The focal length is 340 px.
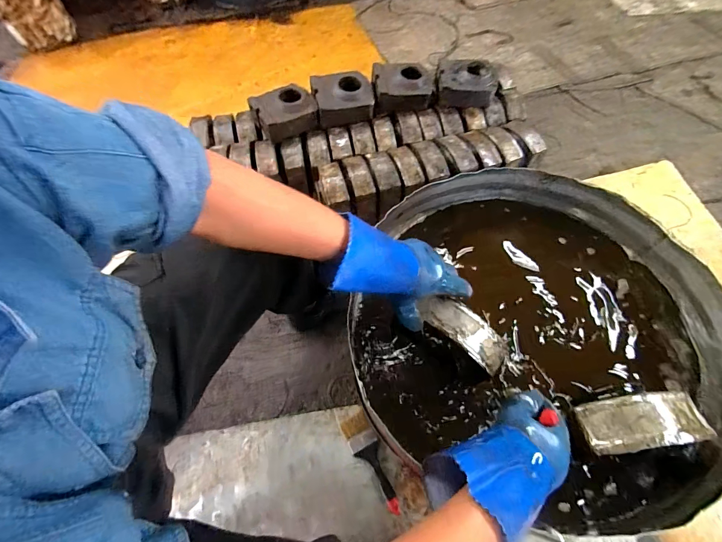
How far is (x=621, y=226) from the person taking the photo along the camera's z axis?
0.643 meters

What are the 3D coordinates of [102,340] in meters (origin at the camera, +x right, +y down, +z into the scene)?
(-0.198, 0.053, 0.259)

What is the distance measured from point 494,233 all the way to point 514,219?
0.183 feet

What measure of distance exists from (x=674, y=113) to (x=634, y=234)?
4.195 ft

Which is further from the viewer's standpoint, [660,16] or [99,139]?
[660,16]

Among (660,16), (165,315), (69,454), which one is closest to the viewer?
(69,454)

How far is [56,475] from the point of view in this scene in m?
0.215

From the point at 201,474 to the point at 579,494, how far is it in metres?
0.746

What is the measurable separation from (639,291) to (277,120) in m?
1.015

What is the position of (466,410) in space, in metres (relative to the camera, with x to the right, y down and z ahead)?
(0.170, 0.225, 0.544)

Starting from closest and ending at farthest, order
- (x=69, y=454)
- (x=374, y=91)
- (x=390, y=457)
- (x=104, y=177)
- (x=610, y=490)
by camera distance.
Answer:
(x=69, y=454) → (x=104, y=177) → (x=610, y=490) → (x=390, y=457) → (x=374, y=91)

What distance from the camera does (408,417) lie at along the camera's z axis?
54.3 cm

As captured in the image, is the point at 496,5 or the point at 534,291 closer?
the point at 534,291

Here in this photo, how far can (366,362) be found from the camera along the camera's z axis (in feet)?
1.933

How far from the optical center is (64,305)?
0.233 metres

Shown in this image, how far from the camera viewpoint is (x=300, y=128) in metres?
1.101

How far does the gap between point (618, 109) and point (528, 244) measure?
1249mm

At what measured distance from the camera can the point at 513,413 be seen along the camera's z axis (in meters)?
0.395

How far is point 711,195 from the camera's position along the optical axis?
46.24 inches

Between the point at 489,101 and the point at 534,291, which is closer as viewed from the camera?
the point at 534,291

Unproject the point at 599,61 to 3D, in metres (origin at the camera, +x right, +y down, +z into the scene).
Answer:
(1.146, -1.001, 1.619)

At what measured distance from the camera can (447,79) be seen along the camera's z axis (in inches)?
44.13

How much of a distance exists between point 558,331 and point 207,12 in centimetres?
248.1
